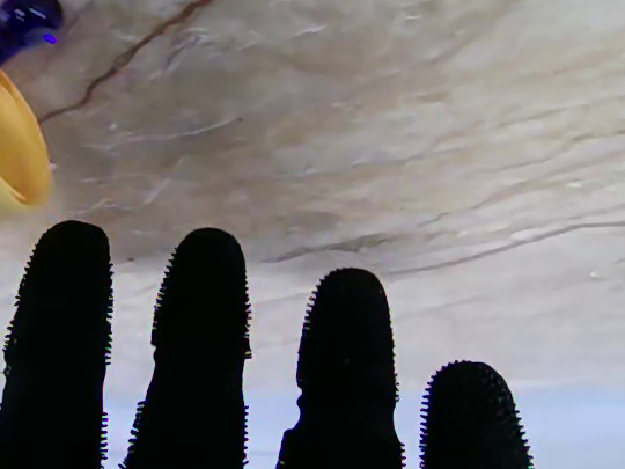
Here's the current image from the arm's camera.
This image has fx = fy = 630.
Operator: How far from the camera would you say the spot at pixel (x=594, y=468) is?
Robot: 374mm
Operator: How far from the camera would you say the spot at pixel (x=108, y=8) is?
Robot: 94mm
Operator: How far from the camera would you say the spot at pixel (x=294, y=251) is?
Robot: 190mm
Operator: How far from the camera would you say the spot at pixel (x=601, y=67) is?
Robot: 117mm
